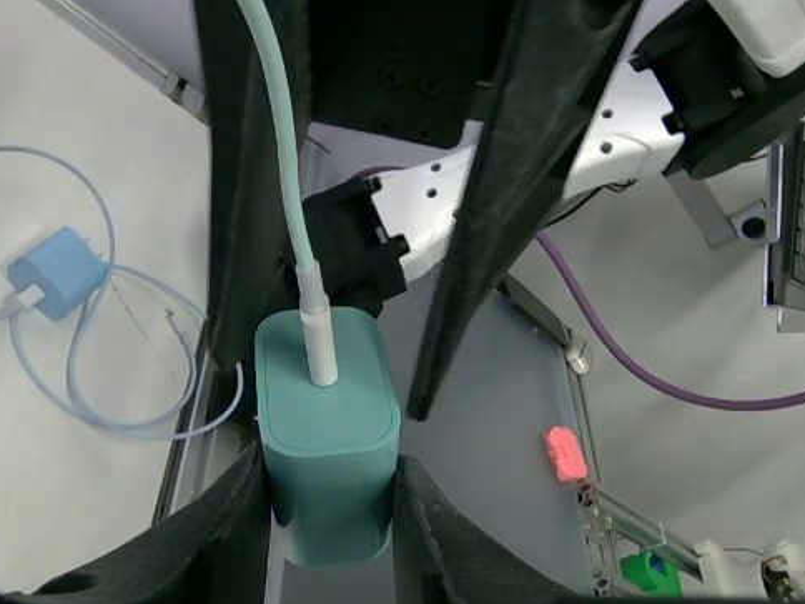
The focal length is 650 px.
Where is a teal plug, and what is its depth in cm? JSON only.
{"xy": [328, 438], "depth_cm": 12.3}
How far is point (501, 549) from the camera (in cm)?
9.1
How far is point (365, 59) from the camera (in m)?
0.153
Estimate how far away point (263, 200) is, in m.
0.125
